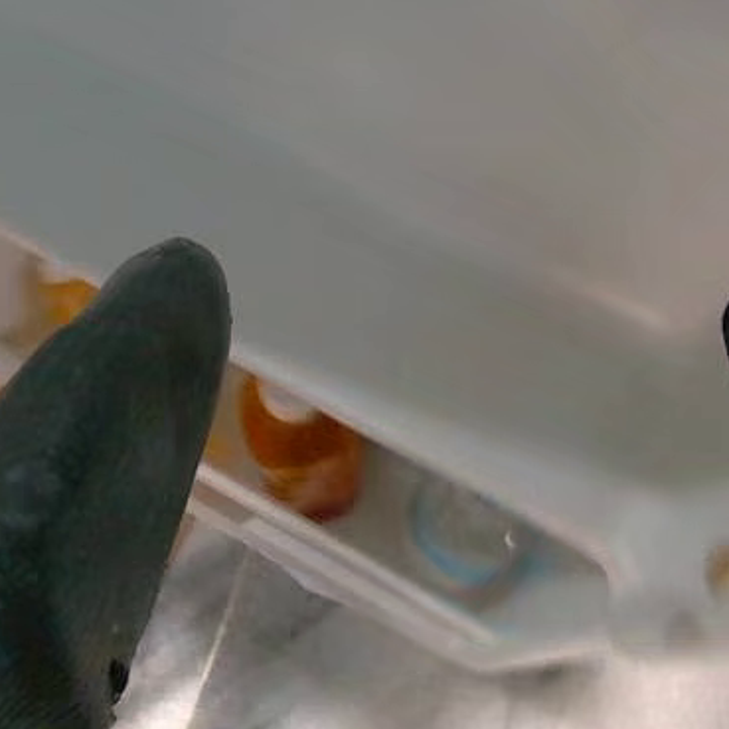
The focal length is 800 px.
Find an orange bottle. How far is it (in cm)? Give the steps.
Location: (309, 457)
Edge pixels: (241, 423), (358, 489)
Span in the image = √((358 − 241)² + (489 − 423)²) = 134 px
Real span ≈ 6.9 cm
Distance from the camera = focal length × real span / span in the image = 800 × 6.9 / 134 = 41.2 cm
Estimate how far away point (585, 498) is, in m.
0.199
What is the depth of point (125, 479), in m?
0.067
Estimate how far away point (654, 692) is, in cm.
69.7
